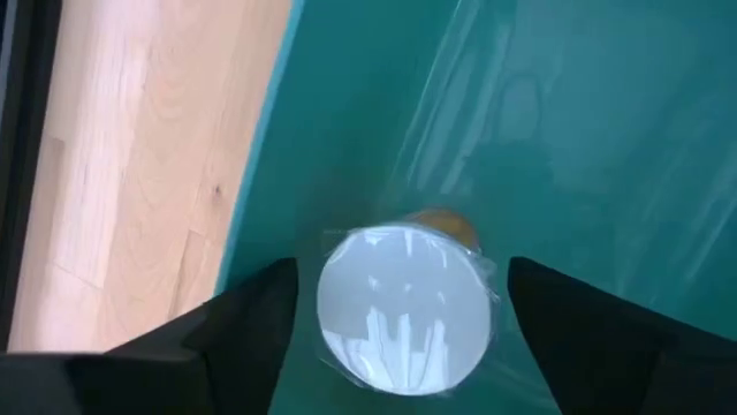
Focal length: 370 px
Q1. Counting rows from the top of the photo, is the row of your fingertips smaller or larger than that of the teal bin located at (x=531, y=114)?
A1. The row number is larger for the fingertips.

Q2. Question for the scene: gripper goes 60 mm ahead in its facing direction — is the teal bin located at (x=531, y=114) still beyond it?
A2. no

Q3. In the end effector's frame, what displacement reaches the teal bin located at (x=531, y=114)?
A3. Move the gripper 5 cm to the right, 4 cm up and 5 cm forward.

